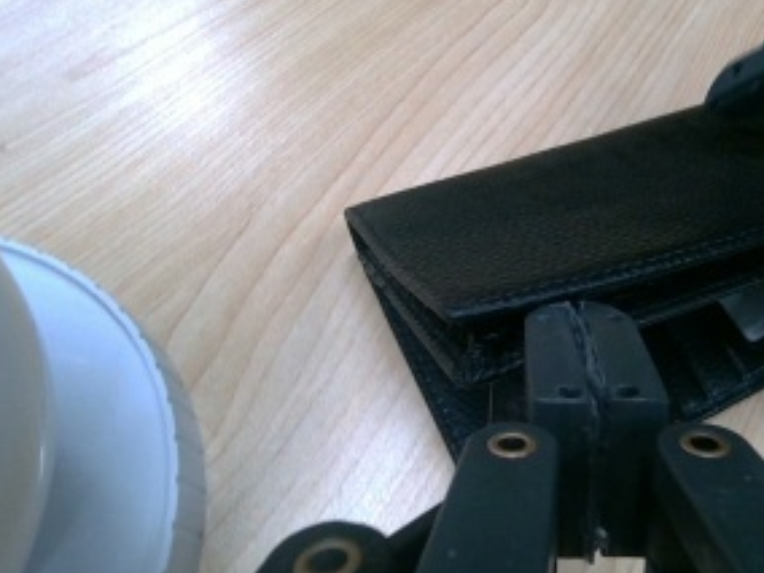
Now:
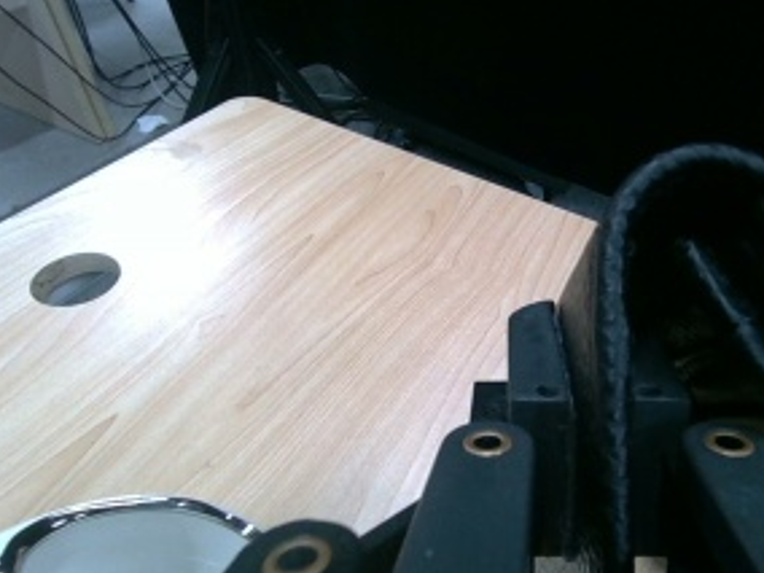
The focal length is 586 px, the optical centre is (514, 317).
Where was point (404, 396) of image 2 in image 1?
[341, 85]
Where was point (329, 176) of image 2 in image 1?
out of view
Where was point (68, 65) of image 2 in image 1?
out of view
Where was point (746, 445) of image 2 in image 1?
on the gripper
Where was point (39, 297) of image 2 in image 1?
out of view
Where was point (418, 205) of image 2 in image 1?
out of view
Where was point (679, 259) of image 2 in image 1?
moved
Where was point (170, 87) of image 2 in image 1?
out of view
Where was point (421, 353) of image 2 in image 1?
[376, 31]
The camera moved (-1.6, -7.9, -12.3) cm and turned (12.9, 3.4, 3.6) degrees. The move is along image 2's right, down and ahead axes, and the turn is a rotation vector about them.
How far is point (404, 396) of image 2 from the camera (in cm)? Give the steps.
In image 1: (341, 85)
Lens distortion: small
With the camera's turn undone = (341, 85) rotated by (-12.9, -3.4, -3.6) degrees = (304, 236)
Shift in y = 236 - 396 = -160 px
Pixels from centre = 236 - 317 = -81 px
Depth = (focal length * move down - pixels from centre * move ahead) / shift = (586 * (-7.9) - (-81) * (-12.3)) / (-160) = (-4629.4 - 996.3) / (-160) = -5625.7 / (-160) = 35.2 cm
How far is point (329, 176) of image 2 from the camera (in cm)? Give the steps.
In image 1: out of view, so can't triangulate
Estimated depth ≈ 48.2 cm
